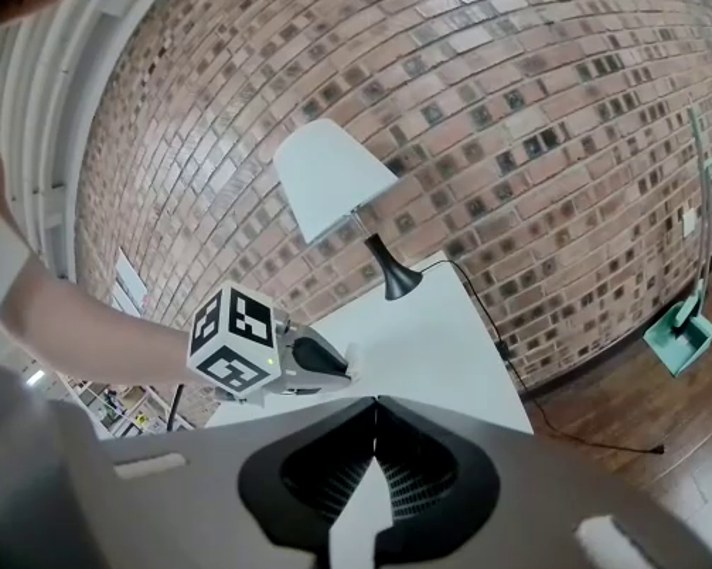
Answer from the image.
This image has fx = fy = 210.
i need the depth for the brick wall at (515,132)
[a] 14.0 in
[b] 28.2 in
[a] 14.0 in
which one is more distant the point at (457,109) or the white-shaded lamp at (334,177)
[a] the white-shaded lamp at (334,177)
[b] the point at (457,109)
[b] the point at (457,109)
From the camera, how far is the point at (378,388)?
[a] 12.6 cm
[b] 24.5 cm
[b] 24.5 cm
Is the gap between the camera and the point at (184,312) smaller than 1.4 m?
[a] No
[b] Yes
[b] Yes
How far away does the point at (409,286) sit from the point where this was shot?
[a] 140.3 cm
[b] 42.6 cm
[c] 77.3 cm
[b] 42.6 cm
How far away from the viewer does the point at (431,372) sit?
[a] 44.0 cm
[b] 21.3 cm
[b] 21.3 cm
